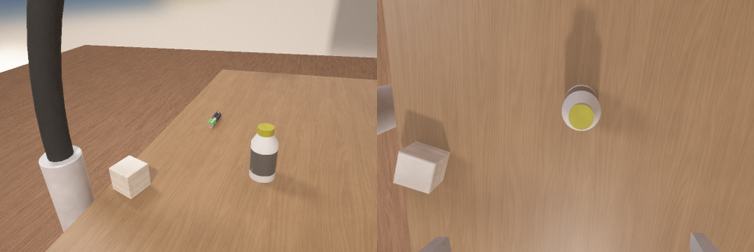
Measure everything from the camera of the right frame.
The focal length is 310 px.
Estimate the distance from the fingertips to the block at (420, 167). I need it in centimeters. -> 40.5 cm
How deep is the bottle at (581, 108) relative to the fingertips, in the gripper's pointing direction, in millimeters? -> 266 mm
